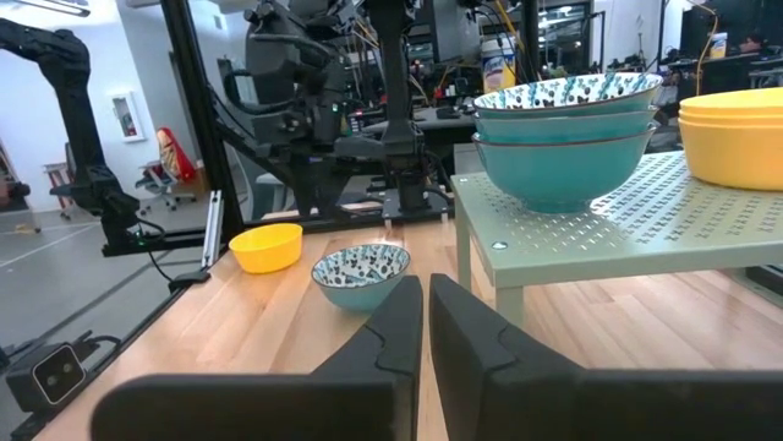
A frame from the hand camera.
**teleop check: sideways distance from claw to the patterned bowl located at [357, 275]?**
5.2 cm left

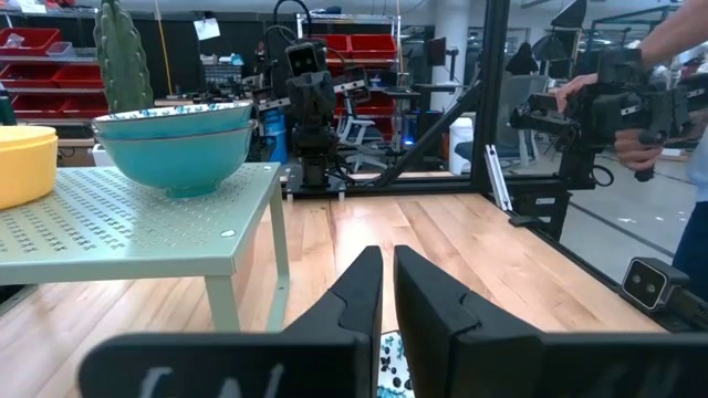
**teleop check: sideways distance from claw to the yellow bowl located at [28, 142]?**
26.1 cm left

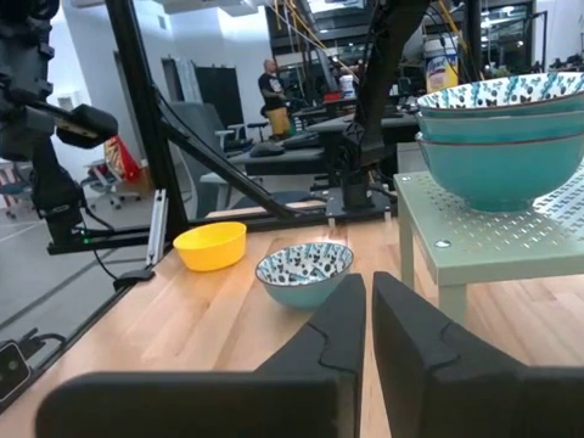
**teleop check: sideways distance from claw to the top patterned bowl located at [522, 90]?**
13.5 cm right

